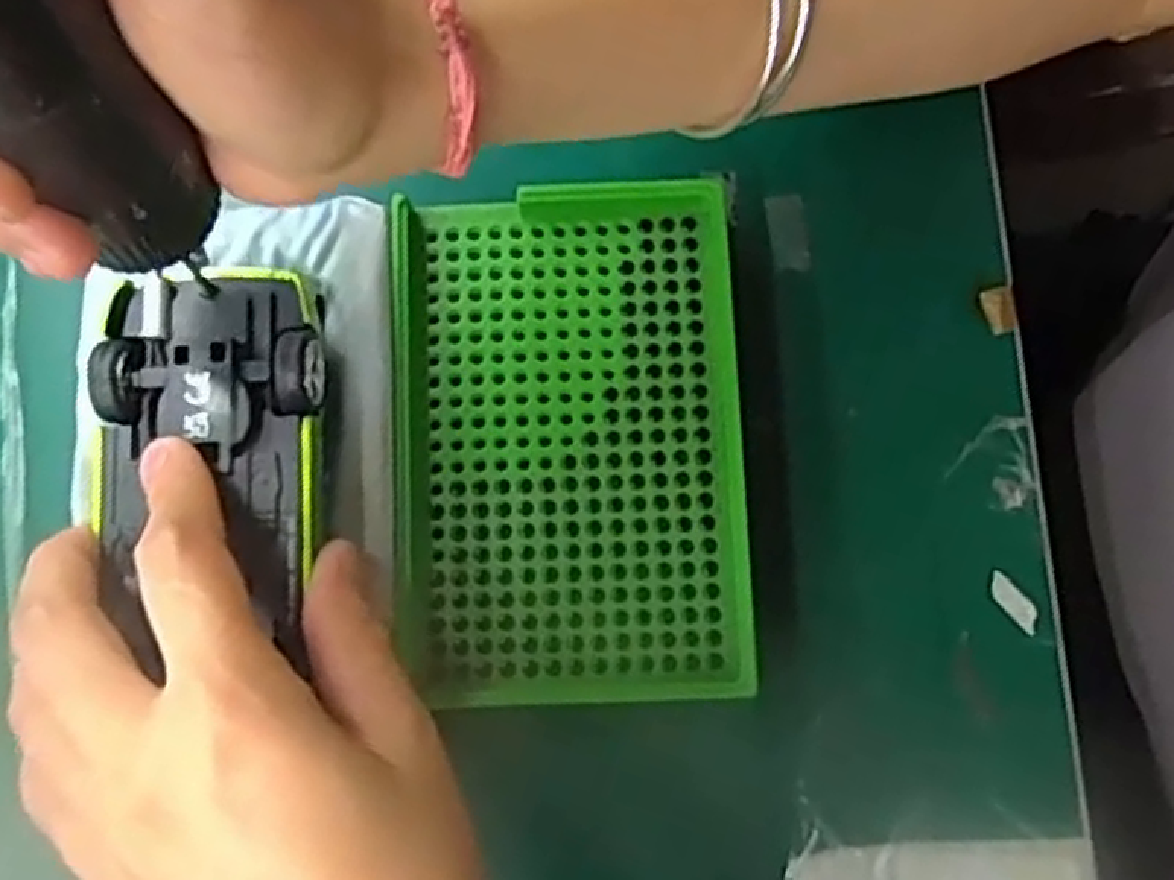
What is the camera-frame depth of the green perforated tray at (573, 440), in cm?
31.1
